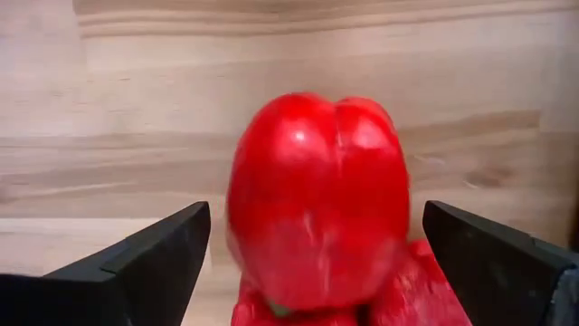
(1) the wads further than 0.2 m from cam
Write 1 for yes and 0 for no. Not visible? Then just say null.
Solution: null
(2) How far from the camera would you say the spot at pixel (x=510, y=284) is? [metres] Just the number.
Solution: 0.069
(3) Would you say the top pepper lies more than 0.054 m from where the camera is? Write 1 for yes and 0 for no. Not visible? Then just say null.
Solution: 1
